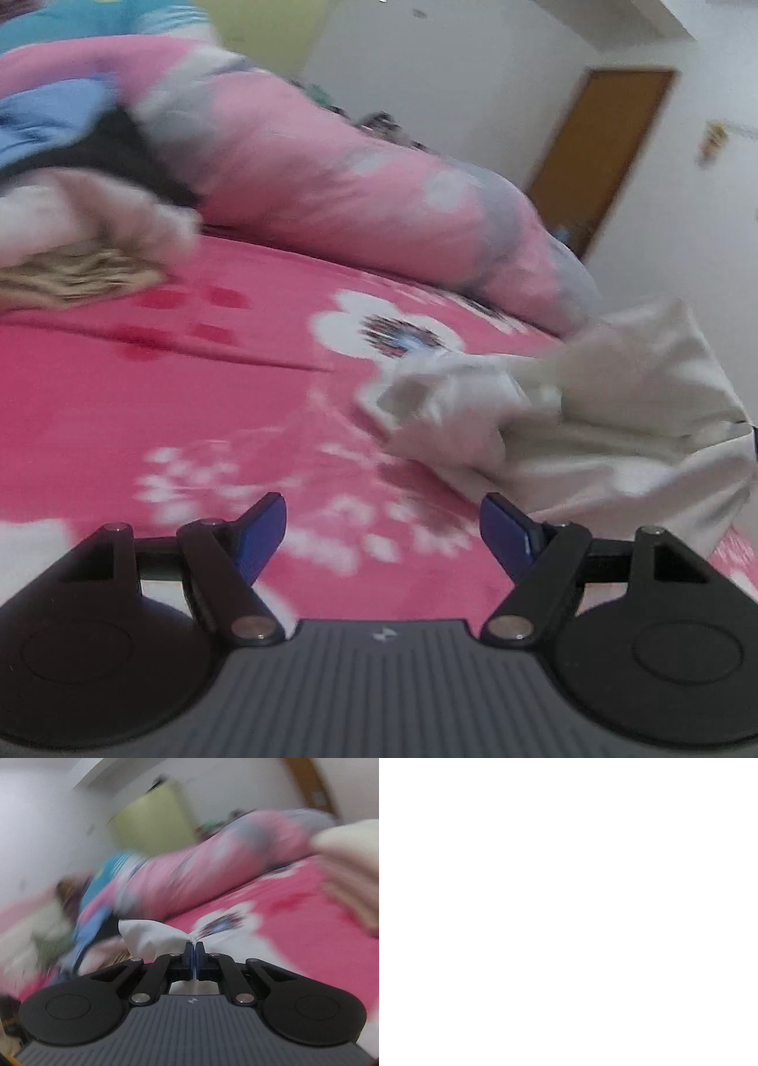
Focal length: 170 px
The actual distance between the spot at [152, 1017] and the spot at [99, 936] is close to sixty centimetres.
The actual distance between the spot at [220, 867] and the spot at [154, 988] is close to sixty-five centimetres.
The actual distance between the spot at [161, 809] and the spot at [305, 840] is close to one hundred ninety-three centimetres.
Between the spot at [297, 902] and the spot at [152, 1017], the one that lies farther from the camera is the spot at [297, 902].
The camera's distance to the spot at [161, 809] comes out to two hundred four centimetres.
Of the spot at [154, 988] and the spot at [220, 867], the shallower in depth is the spot at [154, 988].
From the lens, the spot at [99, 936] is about fifty-five centimetres away.
